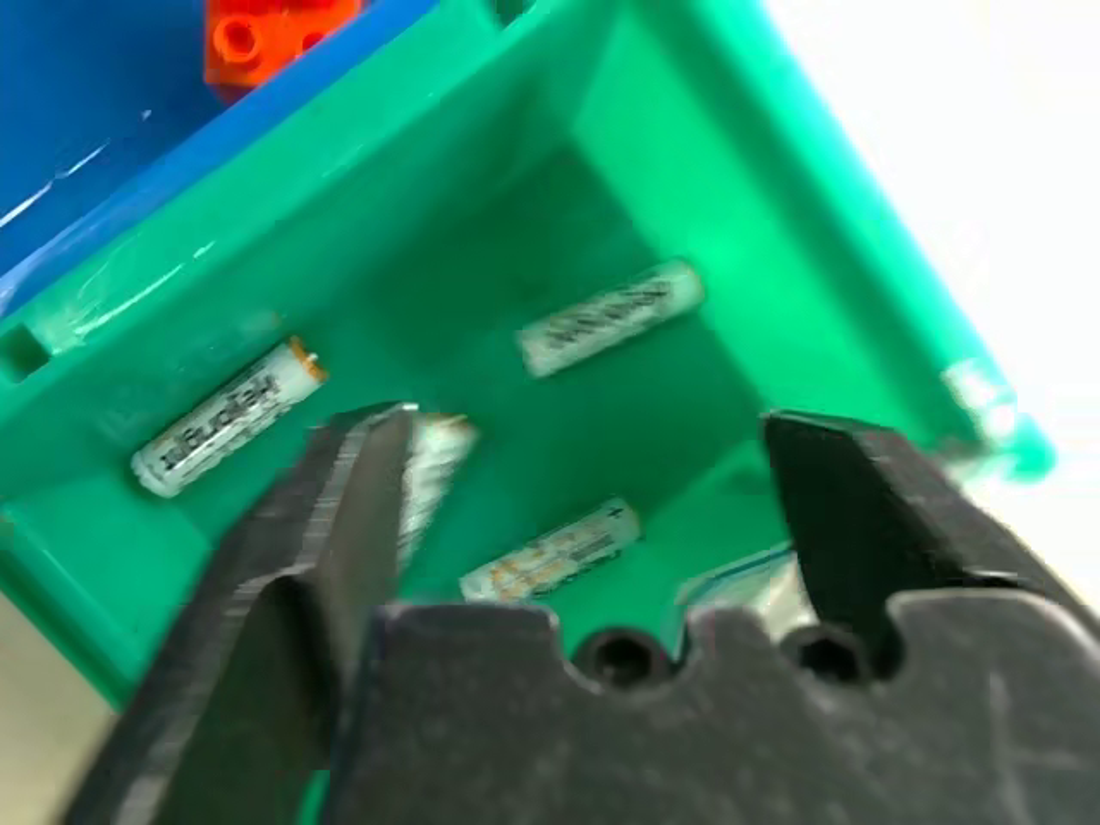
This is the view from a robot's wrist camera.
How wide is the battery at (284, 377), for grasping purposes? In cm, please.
1.4 cm
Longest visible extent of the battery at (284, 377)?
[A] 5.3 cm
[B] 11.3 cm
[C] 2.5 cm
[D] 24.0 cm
[A]
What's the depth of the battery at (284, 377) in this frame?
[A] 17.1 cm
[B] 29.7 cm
[A]
